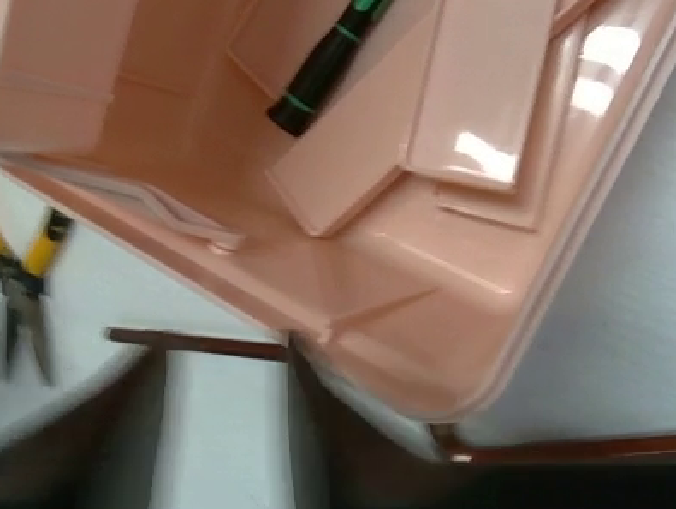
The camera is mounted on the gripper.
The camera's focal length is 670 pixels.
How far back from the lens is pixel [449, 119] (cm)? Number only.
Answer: 25.1
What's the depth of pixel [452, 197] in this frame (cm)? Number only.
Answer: 27.2
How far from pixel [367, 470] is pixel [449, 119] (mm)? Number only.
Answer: 193
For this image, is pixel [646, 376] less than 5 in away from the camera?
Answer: no
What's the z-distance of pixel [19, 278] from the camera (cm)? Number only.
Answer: 38.9
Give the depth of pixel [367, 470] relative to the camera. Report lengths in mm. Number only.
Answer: 75
